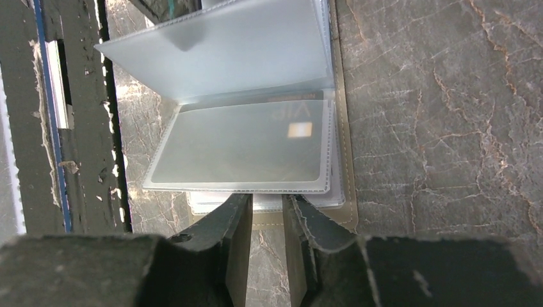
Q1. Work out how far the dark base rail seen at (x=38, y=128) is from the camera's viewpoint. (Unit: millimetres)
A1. I'd estimate 228 mm.

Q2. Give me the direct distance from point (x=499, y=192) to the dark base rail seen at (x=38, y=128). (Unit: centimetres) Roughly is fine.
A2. Close to 32 cm.

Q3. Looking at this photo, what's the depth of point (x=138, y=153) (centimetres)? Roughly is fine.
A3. Around 20 cm.

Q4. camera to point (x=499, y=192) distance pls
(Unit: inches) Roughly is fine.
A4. It's roughly 5 in from the lens.

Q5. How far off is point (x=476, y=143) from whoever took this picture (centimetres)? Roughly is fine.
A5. The camera is 13 cm from point (x=476, y=143).

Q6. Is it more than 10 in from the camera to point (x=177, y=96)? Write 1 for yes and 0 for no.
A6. 0

